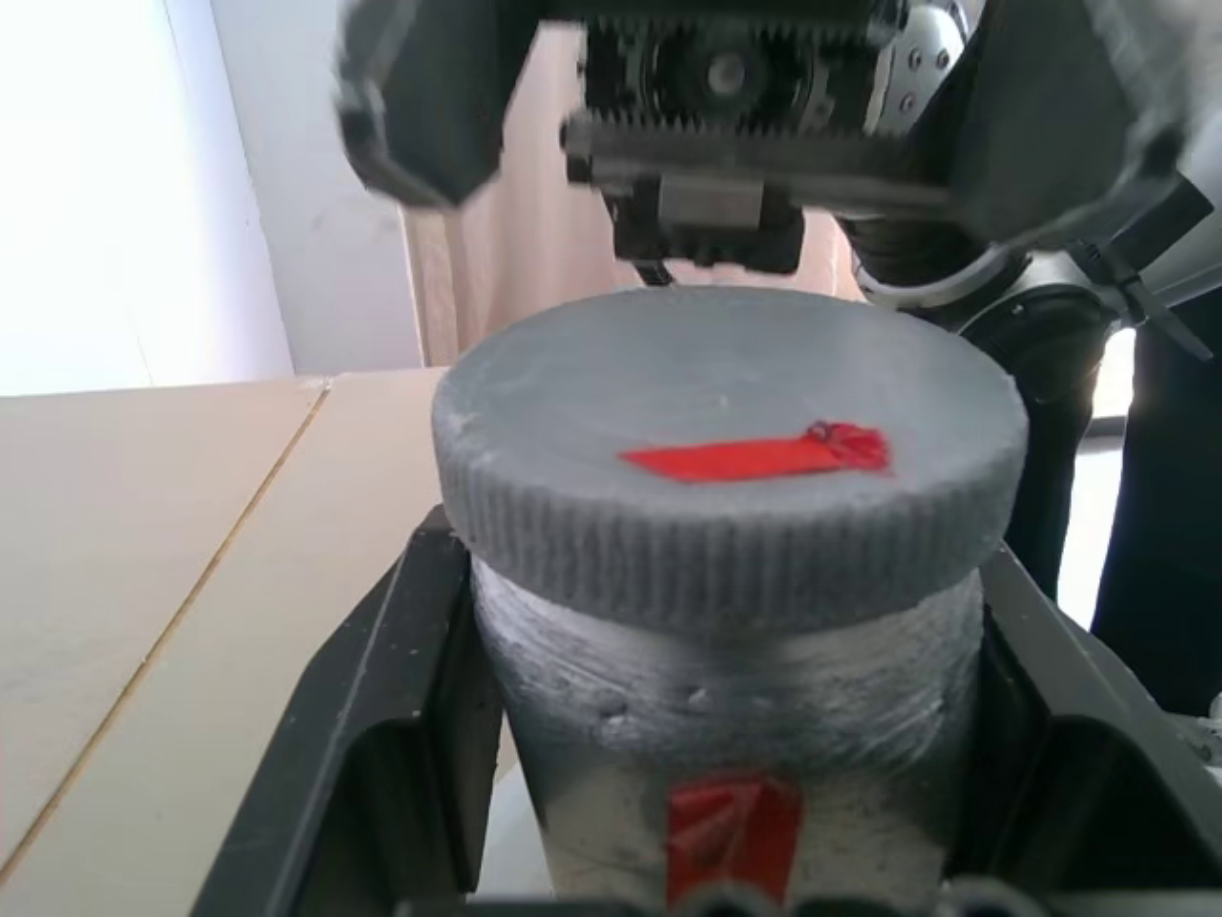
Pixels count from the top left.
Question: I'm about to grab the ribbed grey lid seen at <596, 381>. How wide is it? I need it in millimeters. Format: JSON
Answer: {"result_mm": 45}

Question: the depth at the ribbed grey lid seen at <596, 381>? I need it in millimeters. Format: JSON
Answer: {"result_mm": 66}

